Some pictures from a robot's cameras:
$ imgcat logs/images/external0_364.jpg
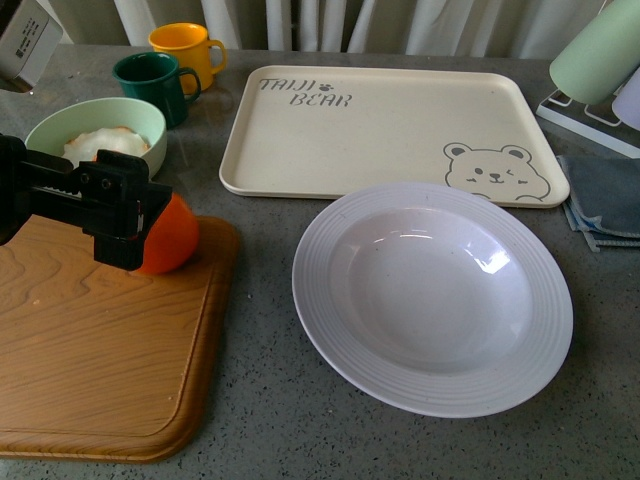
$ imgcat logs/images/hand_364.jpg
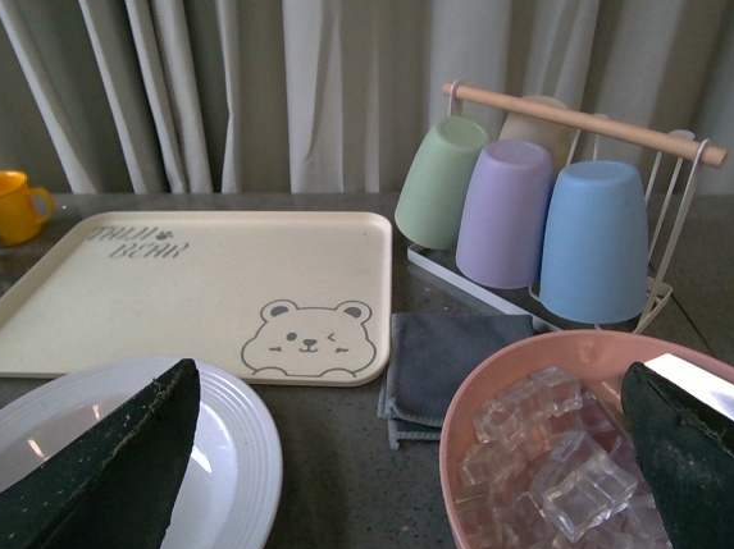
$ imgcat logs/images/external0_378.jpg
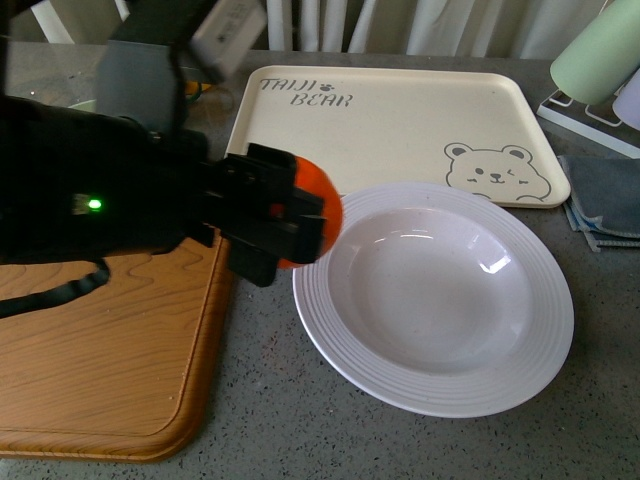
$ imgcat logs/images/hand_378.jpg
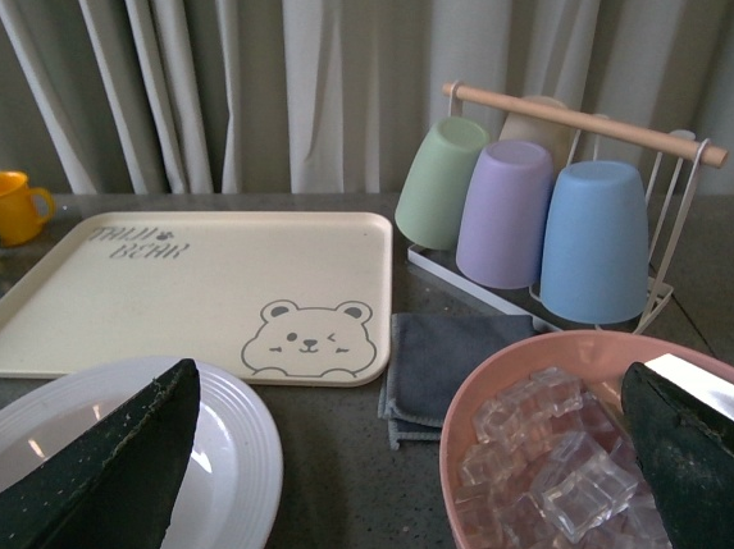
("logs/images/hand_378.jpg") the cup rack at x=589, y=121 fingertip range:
0.389 metres
